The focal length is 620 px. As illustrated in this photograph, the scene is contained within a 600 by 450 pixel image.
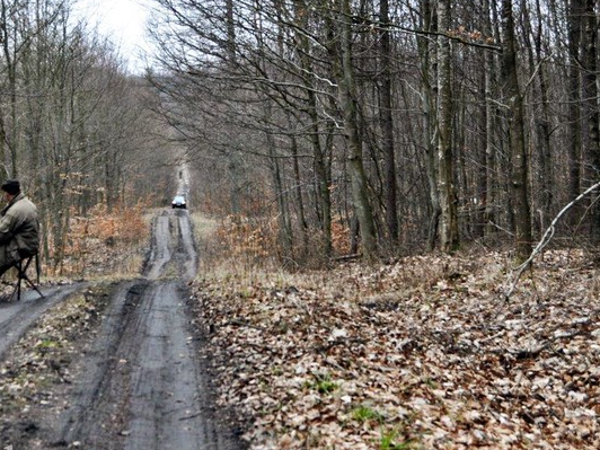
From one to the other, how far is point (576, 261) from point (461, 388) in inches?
289

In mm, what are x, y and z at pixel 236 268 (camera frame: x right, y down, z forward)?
(-1441, 989, 13982)

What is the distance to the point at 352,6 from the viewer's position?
16.8m

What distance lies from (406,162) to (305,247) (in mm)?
7061

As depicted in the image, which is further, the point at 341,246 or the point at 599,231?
the point at 341,246

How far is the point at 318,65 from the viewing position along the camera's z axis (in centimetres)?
1841

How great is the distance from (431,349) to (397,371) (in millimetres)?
1350

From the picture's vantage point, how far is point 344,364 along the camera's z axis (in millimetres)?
6975

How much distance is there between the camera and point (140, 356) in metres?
7.20

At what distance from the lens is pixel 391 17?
19.3m

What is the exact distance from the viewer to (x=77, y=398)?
5696mm

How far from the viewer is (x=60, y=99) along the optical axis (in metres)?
25.8

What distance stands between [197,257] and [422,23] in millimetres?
17875

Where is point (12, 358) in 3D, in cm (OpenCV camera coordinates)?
(-316, 147, 666)

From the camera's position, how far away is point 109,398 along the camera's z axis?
5.78 metres

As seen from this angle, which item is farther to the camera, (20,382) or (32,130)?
(32,130)

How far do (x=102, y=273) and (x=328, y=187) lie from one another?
9349 millimetres

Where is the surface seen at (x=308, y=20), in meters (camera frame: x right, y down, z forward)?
(0.21, -5.31, 16.24)

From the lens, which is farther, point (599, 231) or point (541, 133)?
point (541, 133)

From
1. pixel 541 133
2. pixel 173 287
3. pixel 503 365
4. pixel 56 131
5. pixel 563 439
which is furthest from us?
pixel 56 131

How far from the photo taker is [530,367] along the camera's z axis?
7.91 meters

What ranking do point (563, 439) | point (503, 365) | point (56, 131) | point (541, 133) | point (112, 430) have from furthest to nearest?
point (56, 131) > point (541, 133) > point (503, 365) > point (563, 439) > point (112, 430)

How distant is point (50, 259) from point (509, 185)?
17.5m
